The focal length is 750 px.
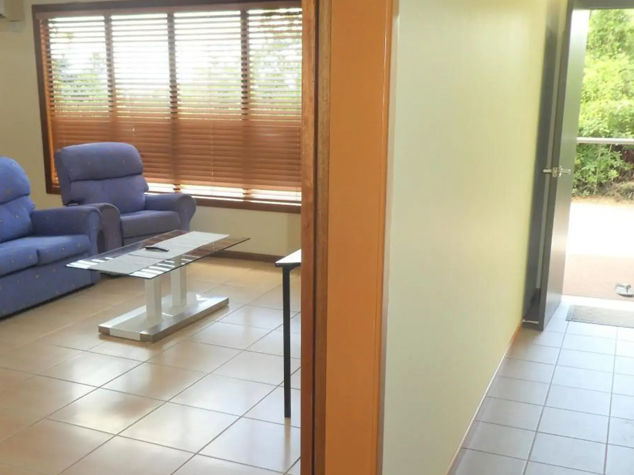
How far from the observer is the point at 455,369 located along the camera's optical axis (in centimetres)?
277

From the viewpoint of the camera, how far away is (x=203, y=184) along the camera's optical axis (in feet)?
21.1

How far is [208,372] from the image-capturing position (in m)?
3.75

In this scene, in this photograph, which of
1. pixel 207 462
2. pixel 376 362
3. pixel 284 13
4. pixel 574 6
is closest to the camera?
pixel 376 362

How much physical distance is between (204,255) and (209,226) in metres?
1.97

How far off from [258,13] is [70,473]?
166 inches

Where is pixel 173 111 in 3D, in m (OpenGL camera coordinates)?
(-1.23, 1.07, -6.37)

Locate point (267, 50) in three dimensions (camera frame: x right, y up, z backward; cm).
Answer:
(-40, 147, -601)

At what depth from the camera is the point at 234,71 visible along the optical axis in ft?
20.1

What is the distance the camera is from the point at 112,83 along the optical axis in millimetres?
6506

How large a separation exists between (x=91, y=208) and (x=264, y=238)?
1558 millimetres

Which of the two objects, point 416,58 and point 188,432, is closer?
point 416,58

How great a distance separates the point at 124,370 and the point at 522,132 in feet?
7.80

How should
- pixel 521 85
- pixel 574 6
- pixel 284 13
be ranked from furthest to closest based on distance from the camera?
1. pixel 284 13
2. pixel 574 6
3. pixel 521 85

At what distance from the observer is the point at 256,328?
4.49 meters

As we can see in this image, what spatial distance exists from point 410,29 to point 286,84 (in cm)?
424

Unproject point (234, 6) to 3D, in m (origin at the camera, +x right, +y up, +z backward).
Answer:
(-0.66, 1.82, -5.99)

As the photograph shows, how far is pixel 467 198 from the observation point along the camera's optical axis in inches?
105

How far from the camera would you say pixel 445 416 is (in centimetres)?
266

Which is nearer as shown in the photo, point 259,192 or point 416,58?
point 416,58

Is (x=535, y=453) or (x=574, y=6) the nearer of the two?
(x=535, y=453)

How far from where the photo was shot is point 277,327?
4.48 m

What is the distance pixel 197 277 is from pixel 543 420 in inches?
124
